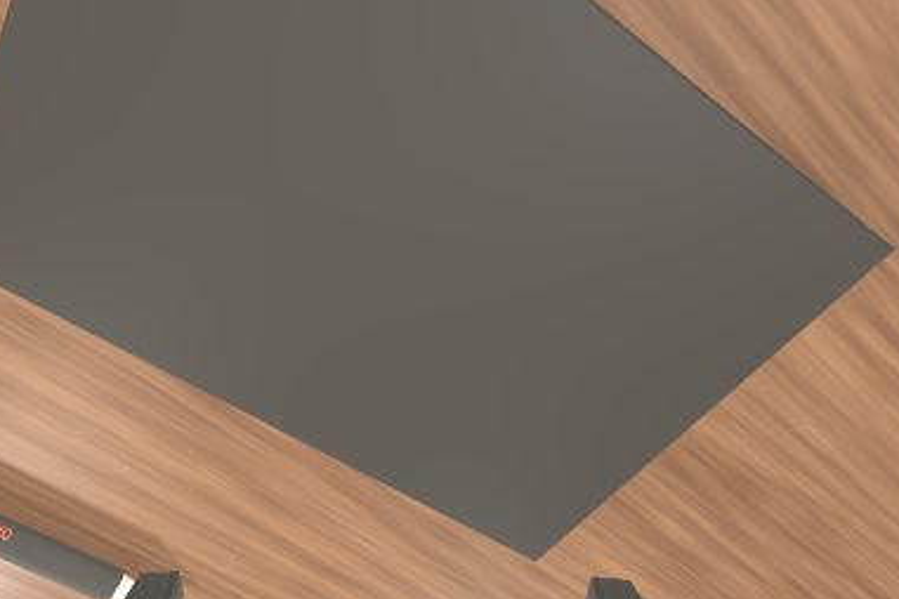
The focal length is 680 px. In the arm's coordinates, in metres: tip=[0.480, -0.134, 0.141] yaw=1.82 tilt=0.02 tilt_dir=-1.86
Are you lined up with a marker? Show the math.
Marker: pixel (5, 538)
Spot straight below the gripper: (394, 298)
Gap right in the picture: about -0.172 m
Gap up in the picture: about -0.128 m
Picture right, in the arm's axes = (cos(yaw), sin(yaw)) = (cos(1.82), sin(1.82)) = (-0.247, 0.969)
Picture up, in the arm's axes = (-sin(yaw), cos(yaw)) = (-0.969, -0.247)
Move = gap right * picture right + gap up * picture up = -0.172 * (-0.247, 0.969) + (-0.128) * (-0.969, -0.247) = (0.167, -0.135) m
Goal = tip + move = (0.480, -0.134) + (0.167, -0.135) = (0.647, -0.269) m
Distance to move = sqrt(0.167^2 + (-0.135)^2) = 0.215 m
Lined up (within 0.02 m)? 0.215 >= 0.02, so no
